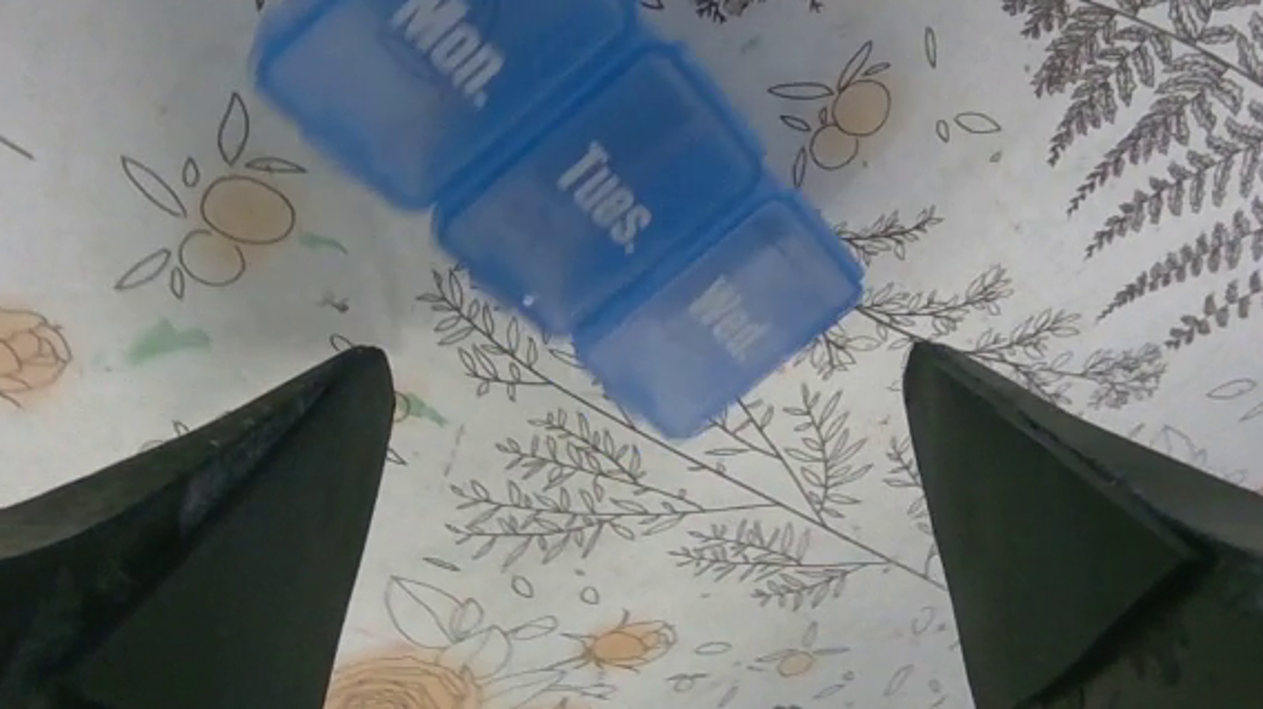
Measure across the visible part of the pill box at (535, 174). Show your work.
Actual size ≈ 4.0 cm
Endpoints: (447, 253), (680, 47)
Size in the image = √((680 - 447)² + (253 - 47)²) = 311 px
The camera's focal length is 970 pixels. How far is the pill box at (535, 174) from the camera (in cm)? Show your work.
Depth = focal length · actual size / size in the image = 970 · 4.0 / 311 = 12.5 cm
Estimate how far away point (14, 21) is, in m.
0.12
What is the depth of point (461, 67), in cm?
11.7
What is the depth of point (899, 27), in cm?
14.8
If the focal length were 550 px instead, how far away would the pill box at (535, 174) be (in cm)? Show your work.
Depth = focal length · actual size / size in the image = 550 · 4.0 / 311 = 7.1 cm
